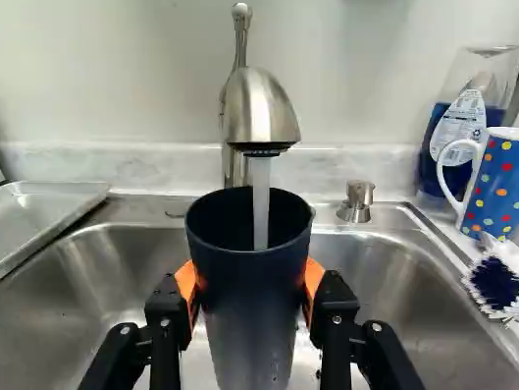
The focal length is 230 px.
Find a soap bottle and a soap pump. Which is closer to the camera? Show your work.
Soap bottle: at (464, 123), depth: about 33.3 cm
Soap pump: at (356, 200), depth: about 37.1 cm
Compare the depths: 33.3 < 37.1
Answer: soap bottle
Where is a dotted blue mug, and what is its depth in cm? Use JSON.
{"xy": [511, 184], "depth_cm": 27.9}
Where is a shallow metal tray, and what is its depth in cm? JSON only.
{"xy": [14, 233], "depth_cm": 44.1}
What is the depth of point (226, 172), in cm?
35.7
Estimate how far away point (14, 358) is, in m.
0.275
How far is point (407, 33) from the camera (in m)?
0.351
